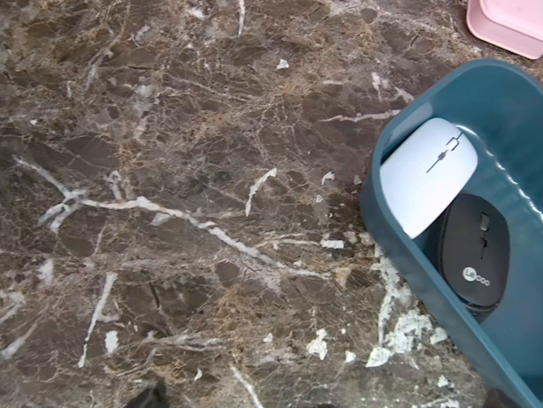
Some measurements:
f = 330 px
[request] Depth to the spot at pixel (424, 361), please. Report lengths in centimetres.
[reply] 23 centimetres
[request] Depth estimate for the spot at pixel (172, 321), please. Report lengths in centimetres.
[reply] 23 centimetres
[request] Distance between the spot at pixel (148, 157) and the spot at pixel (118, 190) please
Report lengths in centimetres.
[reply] 3 centimetres
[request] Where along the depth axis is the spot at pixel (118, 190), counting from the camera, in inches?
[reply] 10 inches
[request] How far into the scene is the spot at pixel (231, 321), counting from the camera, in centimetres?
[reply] 23 centimetres
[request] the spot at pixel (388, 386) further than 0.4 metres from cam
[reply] no
